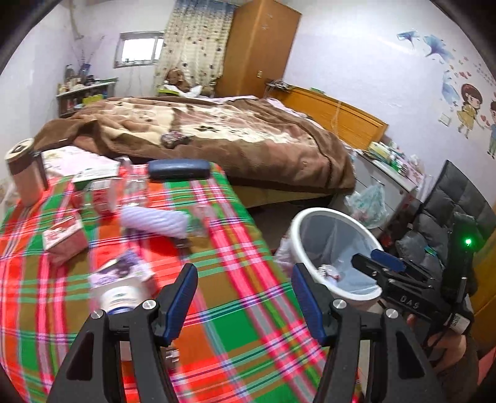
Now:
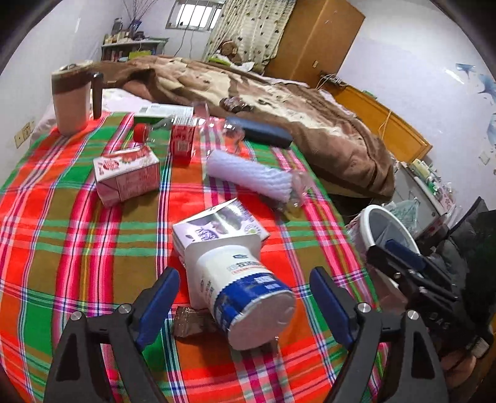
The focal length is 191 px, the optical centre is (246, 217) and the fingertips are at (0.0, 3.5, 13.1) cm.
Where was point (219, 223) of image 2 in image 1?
[119, 269]
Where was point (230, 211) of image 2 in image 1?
[125, 259]
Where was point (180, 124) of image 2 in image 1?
[95, 190]
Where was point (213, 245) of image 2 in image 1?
[108, 288]
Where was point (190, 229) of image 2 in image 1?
[98, 277]
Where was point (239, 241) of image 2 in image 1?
[125, 283]
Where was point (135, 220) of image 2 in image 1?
[76, 273]
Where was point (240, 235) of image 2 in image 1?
[126, 278]
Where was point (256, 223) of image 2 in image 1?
[142, 266]
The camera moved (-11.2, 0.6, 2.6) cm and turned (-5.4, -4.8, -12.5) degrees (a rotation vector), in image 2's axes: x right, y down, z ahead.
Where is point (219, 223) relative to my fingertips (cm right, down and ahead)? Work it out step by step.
Same point in image 1: (119, 269)
Lens distortion: too large to triangulate
Estimated depth ~ 15.8 cm
Right of the camera = (x - centre x) * depth / focal length = (219 - 246) * 15.8 / 191 = -2.2 cm
Down from the camera = (y - centre y) * depth / focal length = (223 - 217) * 15.8 / 191 = 0.5 cm
Offset = (right, down, depth) - fingertips = (-2.2, 0.5, 15.8) - (0.0, 3.5, 13.1) = (-2.2, -3.0, 2.7) cm
Would closing now pinch that exact spot? no
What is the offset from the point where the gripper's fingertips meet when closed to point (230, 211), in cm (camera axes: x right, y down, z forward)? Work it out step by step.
Same point in image 1: (125, 259)
Lens distortion: too large to triangulate
Estimated depth ~ 16.9 cm
Right of the camera = (x - centre x) * depth / focal length = (230 - 246) * 16.9 / 191 = -1.4 cm
Down from the camera = (y - centre y) * depth / focal length = (211 - 217) * 16.9 / 191 = -0.5 cm
Offset = (right, down, depth) - fingertips = (-1.4, -0.5, 16.9) - (0.0, 3.5, 13.1) = (-1.4, -4.0, 3.8) cm
Would closing now pinch that exact spot? no
